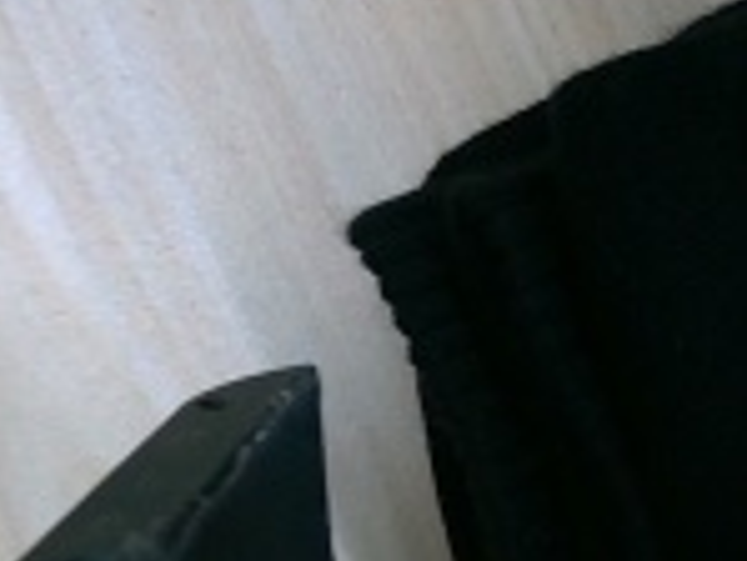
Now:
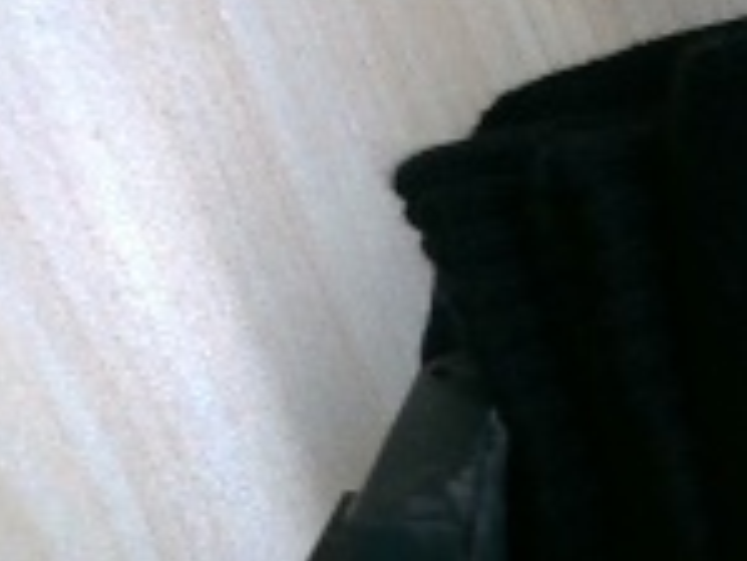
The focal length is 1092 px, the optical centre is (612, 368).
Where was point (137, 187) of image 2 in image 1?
[209, 212]
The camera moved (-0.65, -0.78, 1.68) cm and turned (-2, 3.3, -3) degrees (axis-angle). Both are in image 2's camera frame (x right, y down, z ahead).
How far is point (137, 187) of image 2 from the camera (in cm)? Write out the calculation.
Same point in image 1: (209, 212)
Lens distortion: small
Without the rotation = (209, 212) rotated by (2, -3.3, 3) degrees = (143, 146)
Disparity in y = 146 - 187 = -41 px
Pixels from centre = 146 - 368 = -222 px
Depth = (focal length * move down - pixels from centre * move ahead) / disparity = (1092 * (-0.78) - (-222) * 1.68) / (-41) = (-851.76 - (-372.96)) / (-41) = -478.8 / (-41) = 11.7 cm
